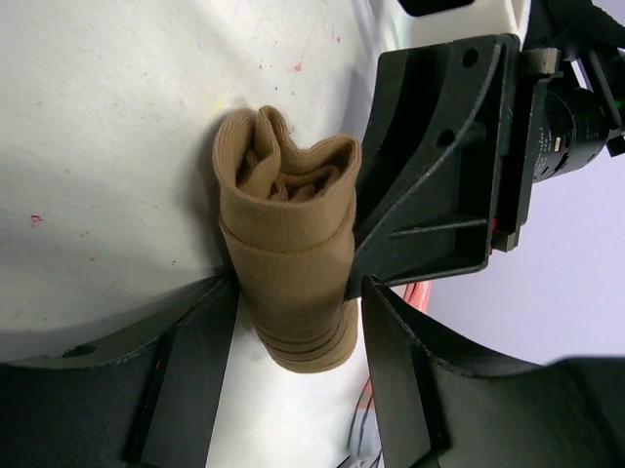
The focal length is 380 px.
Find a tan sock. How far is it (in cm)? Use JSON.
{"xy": [313, 333], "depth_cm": 15.2}
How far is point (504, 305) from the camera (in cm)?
59.2
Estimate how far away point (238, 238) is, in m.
0.12
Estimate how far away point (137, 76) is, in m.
0.10
